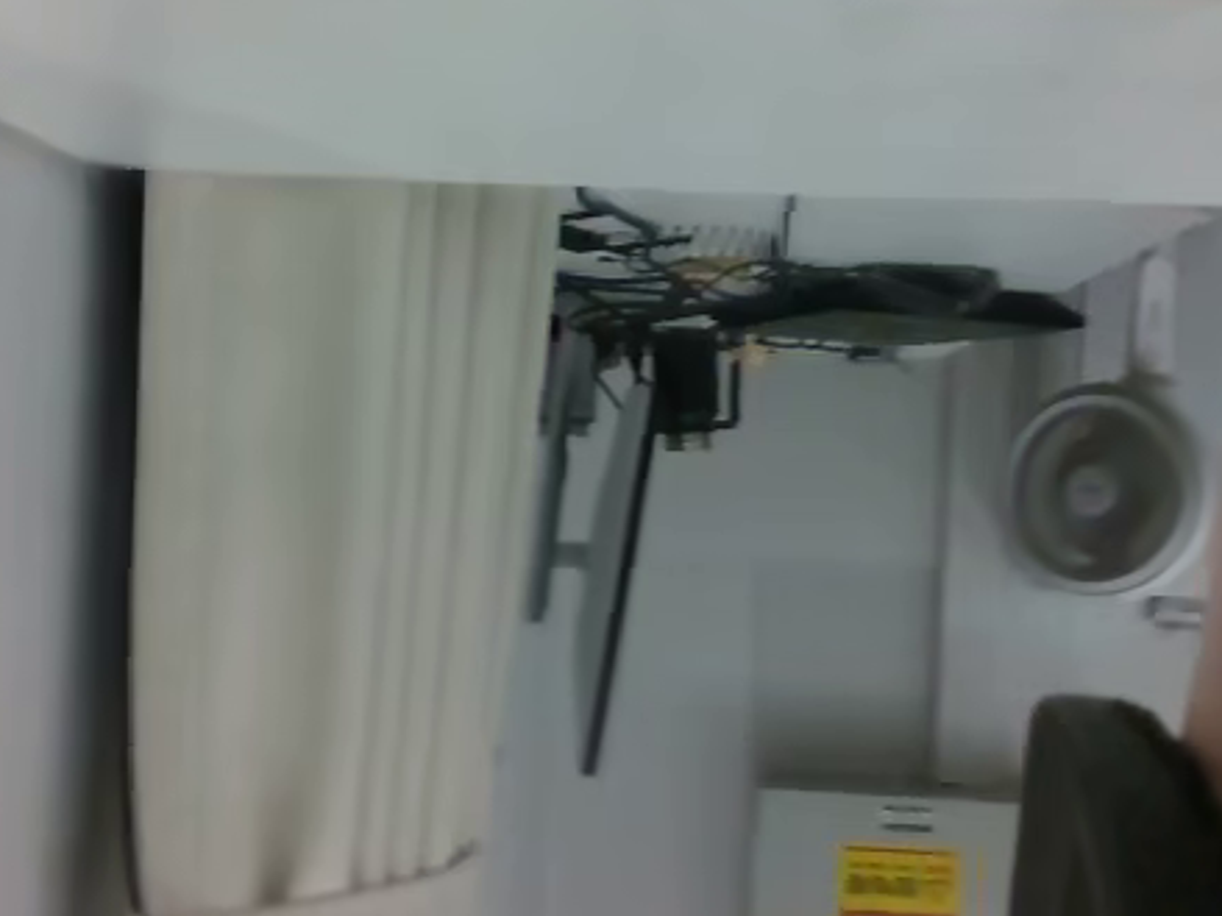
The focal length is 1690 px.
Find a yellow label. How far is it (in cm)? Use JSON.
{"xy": [894, 889], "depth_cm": 235.4}
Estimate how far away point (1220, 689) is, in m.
0.118
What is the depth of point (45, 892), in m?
0.768
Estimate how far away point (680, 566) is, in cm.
244.8
